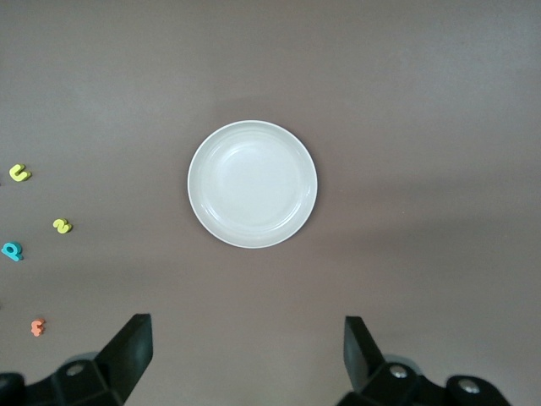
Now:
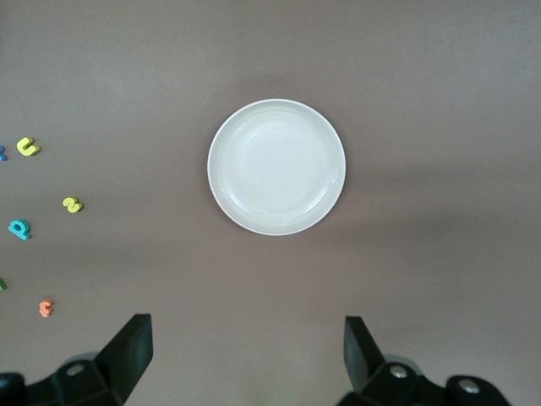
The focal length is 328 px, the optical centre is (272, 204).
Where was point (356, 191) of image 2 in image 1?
[330, 203]
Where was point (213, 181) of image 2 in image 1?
[193, 199]
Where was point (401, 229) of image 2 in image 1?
[375, 238]
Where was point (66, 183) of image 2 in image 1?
[56, 205]
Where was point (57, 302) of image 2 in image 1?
[48, 321]
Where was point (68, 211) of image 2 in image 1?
[58, 232]
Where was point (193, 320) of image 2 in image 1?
[180, 333]
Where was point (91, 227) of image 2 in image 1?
[80, 246]
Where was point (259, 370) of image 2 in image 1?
[247, 382]
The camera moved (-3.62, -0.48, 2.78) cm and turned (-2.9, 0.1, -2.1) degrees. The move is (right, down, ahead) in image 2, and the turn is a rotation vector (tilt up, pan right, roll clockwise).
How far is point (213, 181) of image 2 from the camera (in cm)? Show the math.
Match in image 1: (193, 199)
Lens distortion: small
With the camera's turn undone = (193, 199) rotated by (2.9, -0.1, 2.1) degrees = (193, 179)
Parallax in x = 193 - 213 = -20 px
Pixels from centre = 193 - 272 = -79 px
Depth = (focal length * move right - pixels from centre * move ahead) / parallax = (328 * (-3.62) - (-79) * 2.78) / (-20) = (-1187.36 - (-219.62)) / (-20) = -967.74 / (-20) = 48.4 cm
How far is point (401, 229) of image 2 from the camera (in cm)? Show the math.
Match in image 1: (375, 238)
Lens distortion: small
With the camera's turn undone = (375, 238) rotated by (2.9, -0.1, 2.1) degrees = (373, 225)
Parallax in x = 373 - 401 = -28 px
Pixels from centre = 373 - 272 = 101 px
Depth = (focal length * move right - pixels from centre * move ahead) / parallax = (328 * (-3.62) - 101 * 2.78) / (-28) = (-1187.36 - 280.78) / (-28) = -1468.14 / (-28) = 52.4 cm
